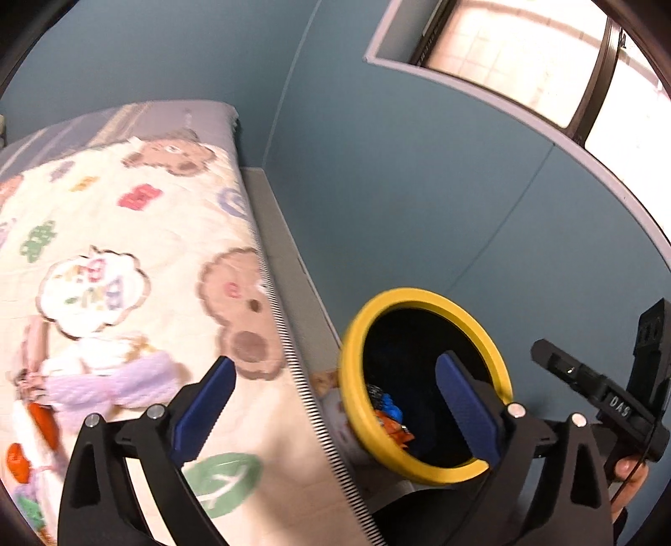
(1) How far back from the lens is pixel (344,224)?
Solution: About 83.7 centimetres.
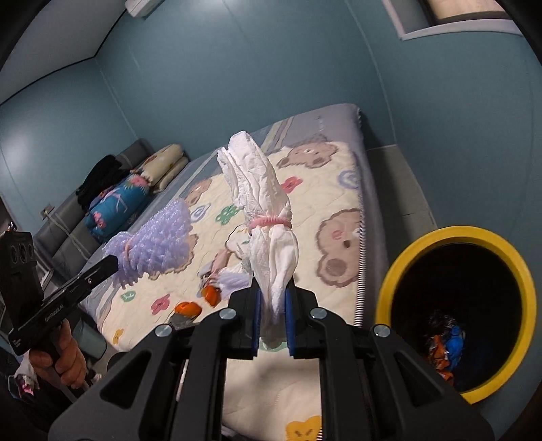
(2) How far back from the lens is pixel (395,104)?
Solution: About 108.1 centimetres.
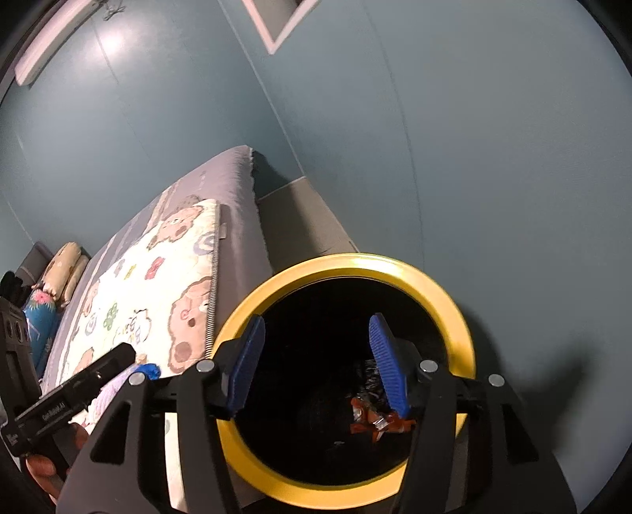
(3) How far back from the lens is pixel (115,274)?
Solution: About 66.4 centimetres.
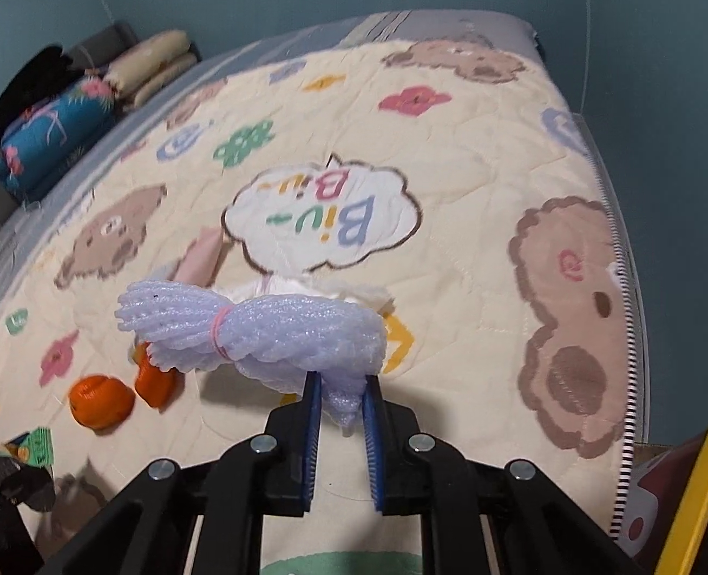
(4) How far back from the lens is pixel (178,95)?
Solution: About 101.9 centimetres.
